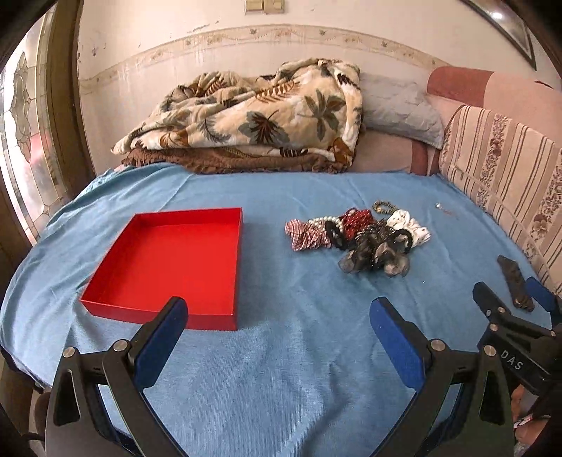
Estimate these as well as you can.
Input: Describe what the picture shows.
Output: Black and blue gripper fingers extend over a bed with a blue sheet, where an empty red tray sits to the left of a pile of fabric hair ties, with a bundled leaf-print blanket and pillows behind.
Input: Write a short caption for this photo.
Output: A robotic gripper reaches over a blue-covered bed with a red tray and a small pile of scrunchies.
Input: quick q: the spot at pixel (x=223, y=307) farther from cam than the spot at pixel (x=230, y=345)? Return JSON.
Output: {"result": true}
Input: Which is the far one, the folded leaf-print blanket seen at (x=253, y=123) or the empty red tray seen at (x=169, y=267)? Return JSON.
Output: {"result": "folded leaf-print blanket"}
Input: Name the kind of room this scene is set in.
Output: A bedroom
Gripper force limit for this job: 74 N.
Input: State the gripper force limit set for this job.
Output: The gripper force limit is 74 N.
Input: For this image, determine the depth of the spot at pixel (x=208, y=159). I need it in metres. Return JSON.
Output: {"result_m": 0.64}
